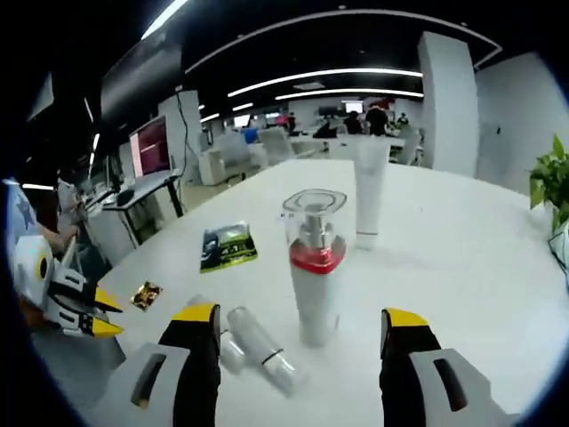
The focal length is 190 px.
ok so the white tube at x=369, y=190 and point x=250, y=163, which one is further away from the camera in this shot point x=250, y=163
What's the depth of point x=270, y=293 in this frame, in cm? about 26.3 cm
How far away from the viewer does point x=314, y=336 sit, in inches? about 7.0 in
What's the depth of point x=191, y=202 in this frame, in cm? about 282.9 cm
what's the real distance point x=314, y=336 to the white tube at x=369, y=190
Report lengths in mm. about 218 mm
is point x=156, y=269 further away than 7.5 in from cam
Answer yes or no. yes
